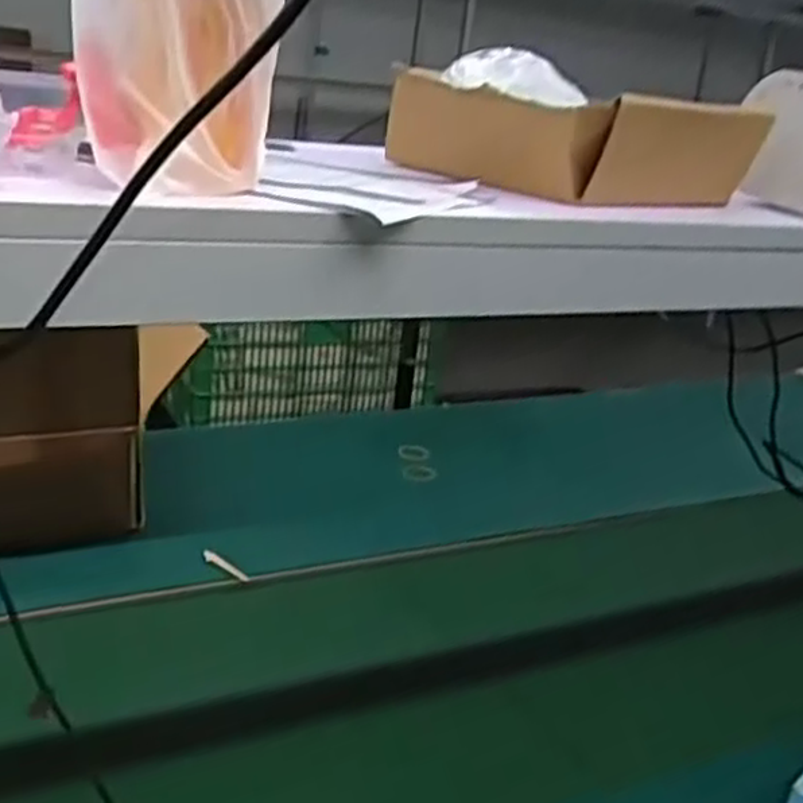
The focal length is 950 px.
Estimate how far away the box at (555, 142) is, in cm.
69.1
